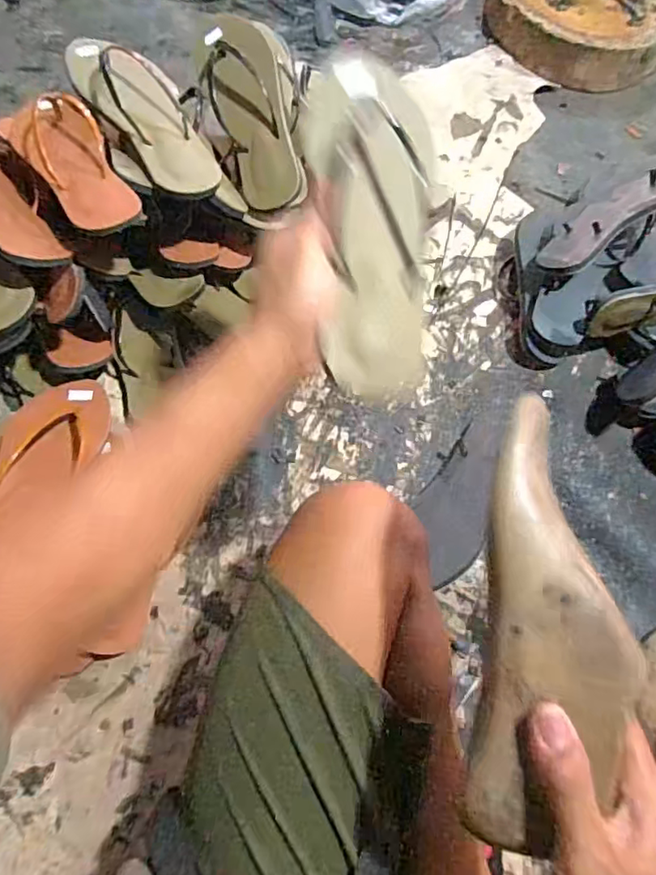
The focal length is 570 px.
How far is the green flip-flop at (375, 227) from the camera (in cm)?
39.2
